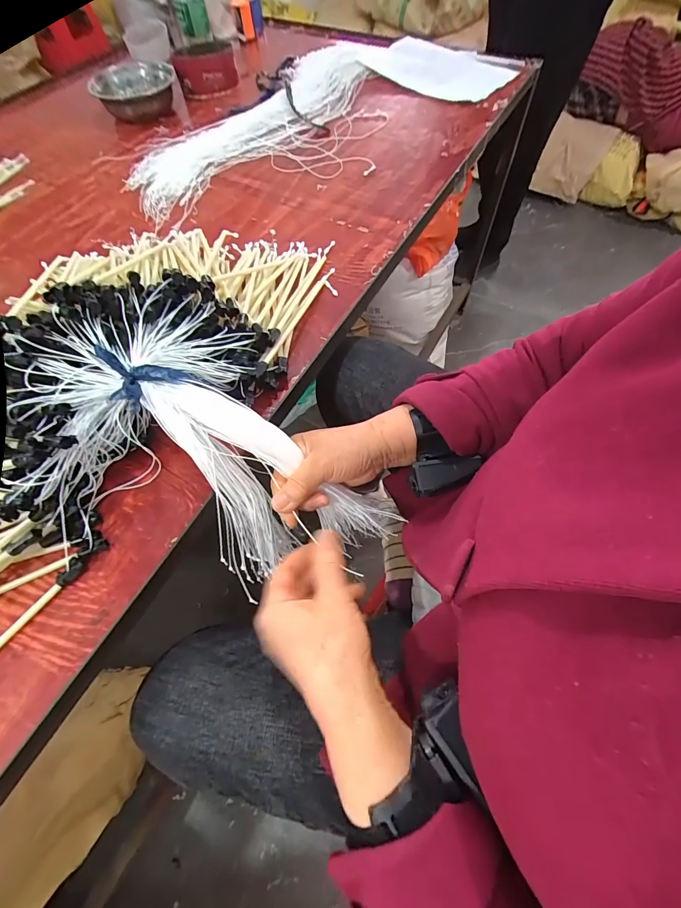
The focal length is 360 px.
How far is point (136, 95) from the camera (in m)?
0.686
